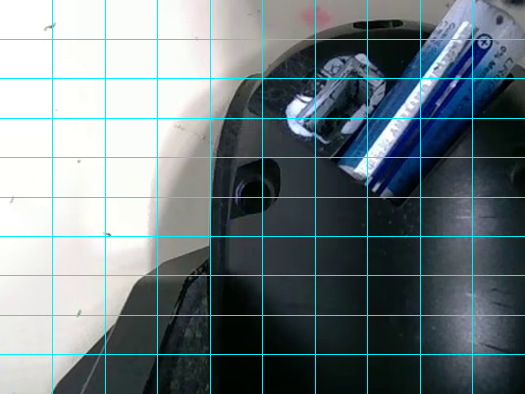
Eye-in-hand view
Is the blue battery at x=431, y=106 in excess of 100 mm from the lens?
no
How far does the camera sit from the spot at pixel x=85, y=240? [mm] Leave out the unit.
112
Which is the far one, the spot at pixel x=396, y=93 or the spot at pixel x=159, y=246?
spot at pixel x=159, y=246
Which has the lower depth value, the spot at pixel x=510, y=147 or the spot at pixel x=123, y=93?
spot at pixel x=510, y=147
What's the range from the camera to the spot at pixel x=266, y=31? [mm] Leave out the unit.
119
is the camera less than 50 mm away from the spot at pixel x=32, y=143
no
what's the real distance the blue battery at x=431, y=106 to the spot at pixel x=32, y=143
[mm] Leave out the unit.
81
